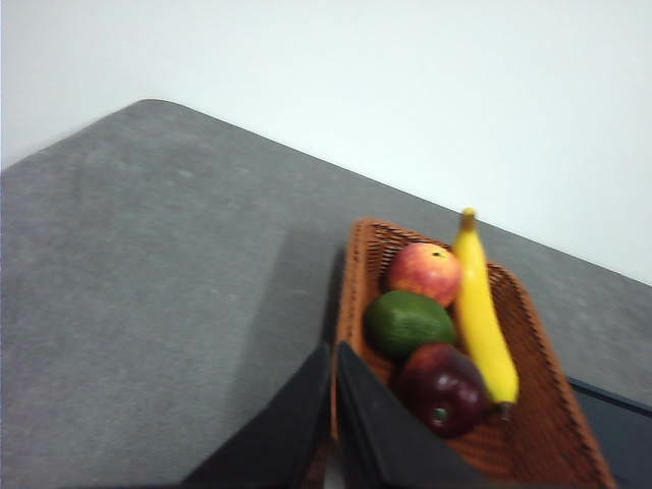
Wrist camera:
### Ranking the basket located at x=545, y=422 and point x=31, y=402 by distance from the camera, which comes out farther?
the basket located at x=545, y=422

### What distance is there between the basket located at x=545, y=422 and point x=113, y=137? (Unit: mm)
approximately 546 mm

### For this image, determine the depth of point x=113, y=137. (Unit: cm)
approximately 56.4 cm

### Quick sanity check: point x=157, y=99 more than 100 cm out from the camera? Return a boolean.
false

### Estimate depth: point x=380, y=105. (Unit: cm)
approximately 69.3 cm

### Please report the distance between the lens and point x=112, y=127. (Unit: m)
approximately 0.585 m

